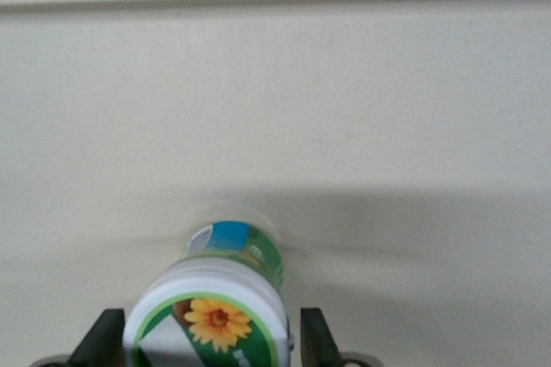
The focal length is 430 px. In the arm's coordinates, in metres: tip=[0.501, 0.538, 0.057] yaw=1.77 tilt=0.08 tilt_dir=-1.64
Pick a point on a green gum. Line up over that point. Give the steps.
Green gum: pixel (207, 352)
Going straight down, the gripper lands at: (214, 321)
Gap right in the picture ≈ 0.001 m
Gap up in the picture ≈ 0.002 m
Picture right, in the arm's axes = (cos(yaw), sin(yaw)) = (cos(1.77), sin(1.77)) = (-0.198, 0.980)
Picture up, in the arm's axes = (-sin(yaw), cos(yaw)) = (-0.980, -0.198)
Move = gap right * picture right + gap up * picture up = 0.001 * (-0.198, 0.980) + 0.002 * (-0.980, -0.198) = (-0.002, 0.001) m
Target = tip + move = (0.501, 0.538) + (-0.002, 0.001) = (0.499, 0.539) m
Distance to move = sqrt((-0.002)^2 + 0.001^2) = 0.002 m
Lined up before the move (within 0.02 m)? 0.002 < 0.02, so yes
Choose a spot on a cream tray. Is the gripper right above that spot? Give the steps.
Cream tray: pixel (435, 130)
Going straight down, the gripper lands at: (214, 321)
Gap right in the picture ≈ 0.097 m
Gap up in the picture ≈ 0.067 m
Picture right, in the arm's axes = (cos(yaw), sin(yaw)) = (cos(1.77), sin(1.77)) = (-0.198, 0.980)
Picture up, in the arm's axes = (-sin(yaw), cos(yaw)) = (-0.980, -0.198)
Move = gap right * picture right + gap up * picture up = 0.097 * (-0.198, 0.980) + 0.067 * (-0.980, -0.198) = (-0.085, 0.082) m
Target = tip + move = (0.501, 0.538) + (-0.085, 0.082) = (0.416, 0.620) m
Distance to move = sqrt((-0.085)^2 + 0.082^2) = 0.118 m
Lined up (within 0.02 m)? 0.118 >= 0.02, so no
